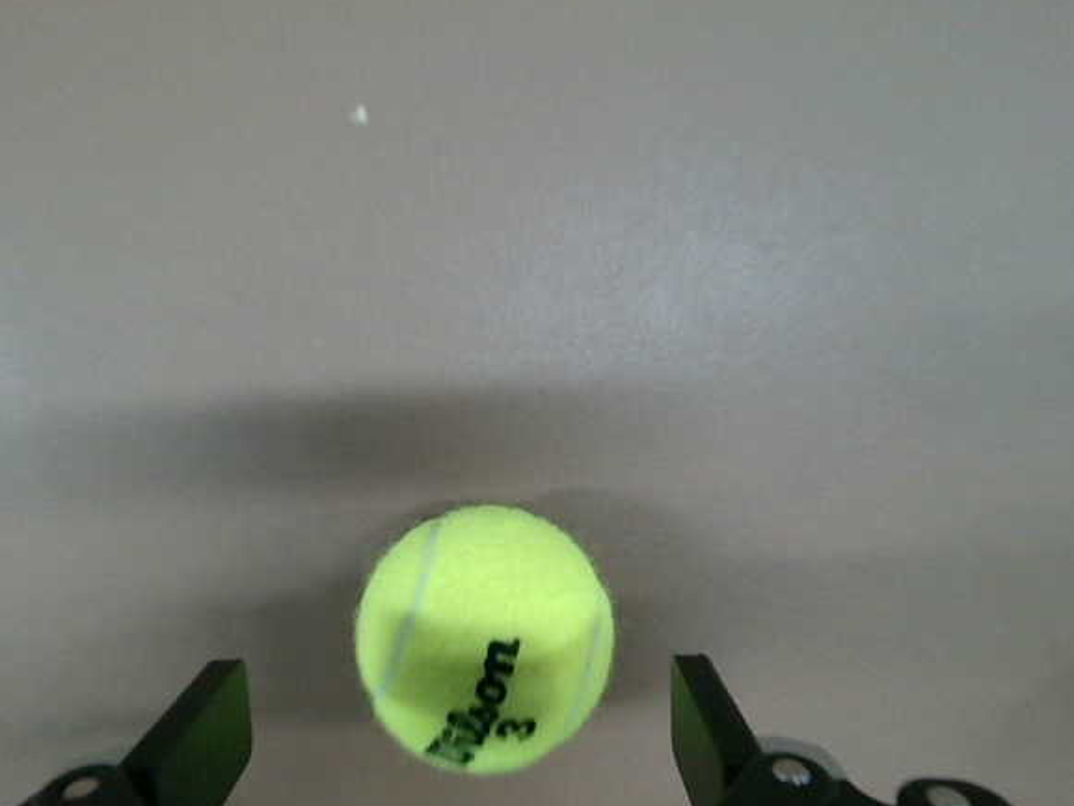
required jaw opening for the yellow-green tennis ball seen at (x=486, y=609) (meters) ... 0.066
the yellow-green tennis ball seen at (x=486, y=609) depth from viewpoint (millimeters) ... 180
